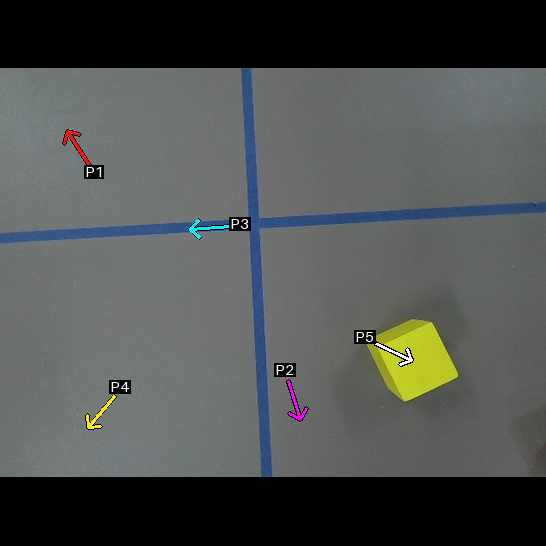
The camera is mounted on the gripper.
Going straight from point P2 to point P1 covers 14.2 inches.
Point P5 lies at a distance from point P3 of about 9.1 inches.
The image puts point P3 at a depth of 15.0 inches.
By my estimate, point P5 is 12.5 inches from the camera.
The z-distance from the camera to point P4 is 14.7 inches.
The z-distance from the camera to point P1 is 15.4 inches.
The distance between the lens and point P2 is 14.5 inches.
